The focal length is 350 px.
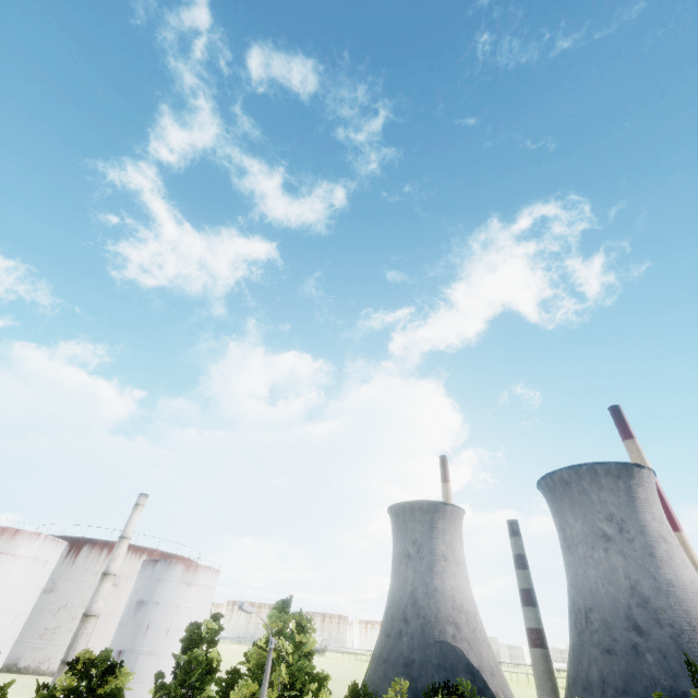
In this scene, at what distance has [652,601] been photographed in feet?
200

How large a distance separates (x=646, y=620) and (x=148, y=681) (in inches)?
3116

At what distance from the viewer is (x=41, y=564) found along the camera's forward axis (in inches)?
1853

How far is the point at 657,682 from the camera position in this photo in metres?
53.8

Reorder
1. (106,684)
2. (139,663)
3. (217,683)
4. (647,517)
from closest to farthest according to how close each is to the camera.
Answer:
(217,683) < (106,684) < (139,663) < (647,517)

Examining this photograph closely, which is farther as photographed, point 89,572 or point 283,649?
point 89,572

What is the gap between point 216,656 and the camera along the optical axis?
1149 inches

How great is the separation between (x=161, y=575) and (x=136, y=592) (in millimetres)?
4335

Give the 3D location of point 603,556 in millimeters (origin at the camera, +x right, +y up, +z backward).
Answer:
(50257, -41002, -68875)

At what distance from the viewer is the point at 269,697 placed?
2048cm

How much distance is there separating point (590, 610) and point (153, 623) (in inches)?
3017

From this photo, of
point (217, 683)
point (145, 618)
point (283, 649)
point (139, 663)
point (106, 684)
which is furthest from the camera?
point (145, 618)

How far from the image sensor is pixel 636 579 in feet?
210

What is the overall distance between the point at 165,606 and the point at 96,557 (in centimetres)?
3903

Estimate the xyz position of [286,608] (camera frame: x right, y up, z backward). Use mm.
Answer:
(-4335, -17905, -24125)

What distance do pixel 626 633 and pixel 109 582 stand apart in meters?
83.9

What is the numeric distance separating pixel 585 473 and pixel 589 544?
14185 mm

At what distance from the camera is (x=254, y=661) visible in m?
22.3

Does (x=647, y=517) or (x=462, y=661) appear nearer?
(x=647, y=517)

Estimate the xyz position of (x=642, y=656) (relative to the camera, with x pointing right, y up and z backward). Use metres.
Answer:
(47.87, -50.00, -56.84)

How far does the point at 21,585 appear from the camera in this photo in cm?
4447

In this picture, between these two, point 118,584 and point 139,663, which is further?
point 118,584

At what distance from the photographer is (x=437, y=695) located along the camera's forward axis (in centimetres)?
1661
